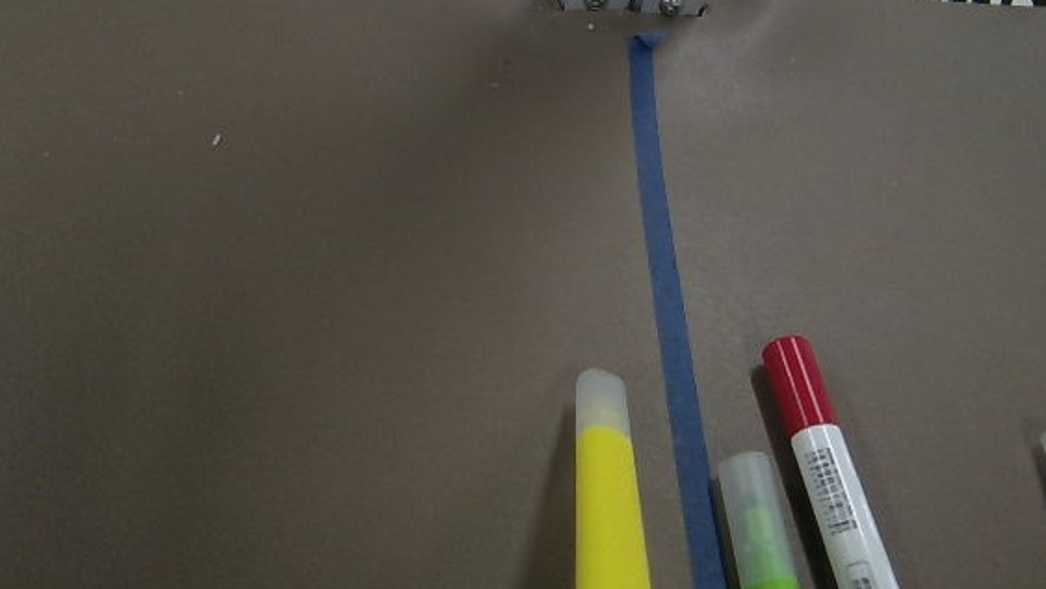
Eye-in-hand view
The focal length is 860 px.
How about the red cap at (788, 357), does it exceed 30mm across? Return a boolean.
false

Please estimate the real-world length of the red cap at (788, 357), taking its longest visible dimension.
29mm

